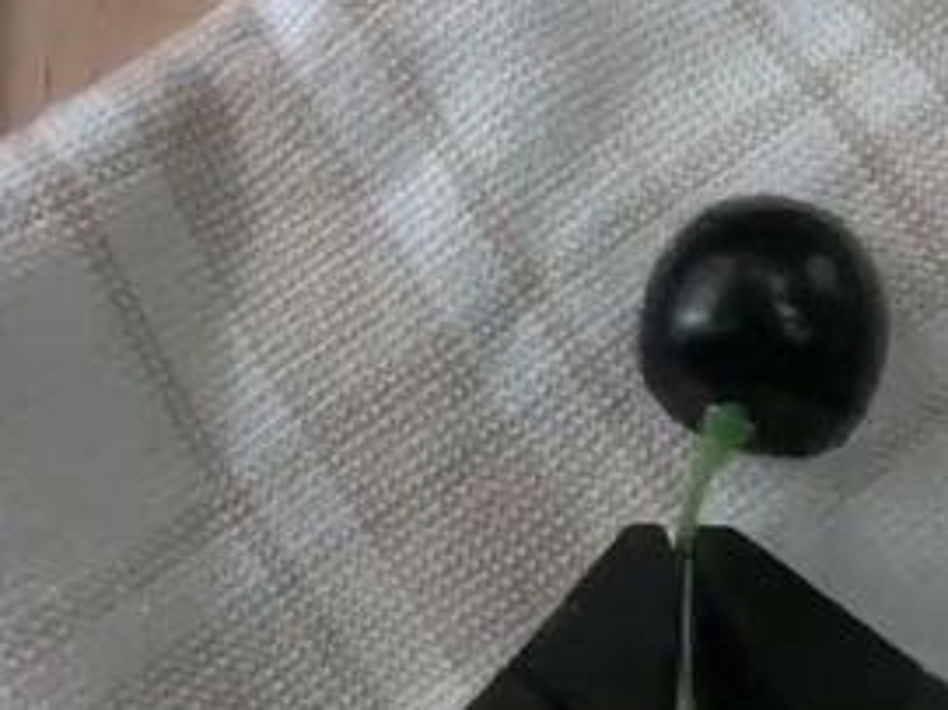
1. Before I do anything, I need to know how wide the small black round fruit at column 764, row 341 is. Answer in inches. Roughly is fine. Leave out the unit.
1
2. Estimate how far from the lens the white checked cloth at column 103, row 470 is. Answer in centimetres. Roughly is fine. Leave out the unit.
11
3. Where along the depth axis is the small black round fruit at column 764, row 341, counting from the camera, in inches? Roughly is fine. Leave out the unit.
4
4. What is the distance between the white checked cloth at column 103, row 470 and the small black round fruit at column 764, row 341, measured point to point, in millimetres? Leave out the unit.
66
